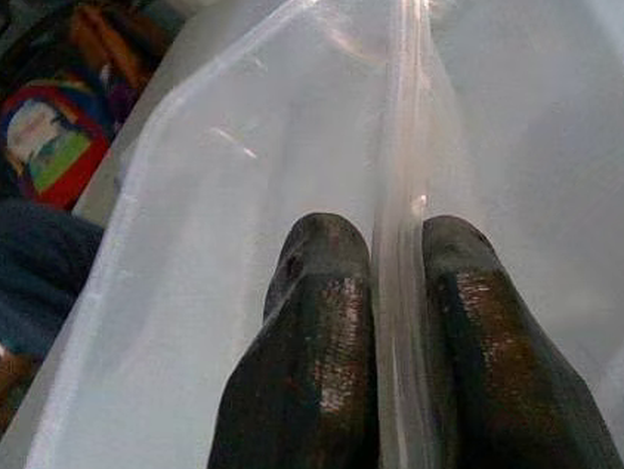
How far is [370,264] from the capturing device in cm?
8.5

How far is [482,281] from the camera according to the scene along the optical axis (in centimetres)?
7.0

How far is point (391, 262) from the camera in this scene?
8.6cm

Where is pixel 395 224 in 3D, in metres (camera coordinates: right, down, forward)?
(0.013, -0.002, 0.093)

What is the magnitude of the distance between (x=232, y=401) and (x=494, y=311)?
30mm

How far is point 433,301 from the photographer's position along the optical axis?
0.074m

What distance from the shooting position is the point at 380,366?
0.073 metres

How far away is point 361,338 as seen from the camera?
0.216 feet

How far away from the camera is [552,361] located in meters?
0.063

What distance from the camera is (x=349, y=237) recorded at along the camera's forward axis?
0.271ft

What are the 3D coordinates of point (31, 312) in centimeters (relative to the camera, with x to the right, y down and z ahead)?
(-40.6, 11.3, 89.1)

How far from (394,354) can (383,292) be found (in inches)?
0.41

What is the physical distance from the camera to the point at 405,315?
78 mm

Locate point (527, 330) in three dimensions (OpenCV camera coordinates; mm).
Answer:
(23, 10, 65)
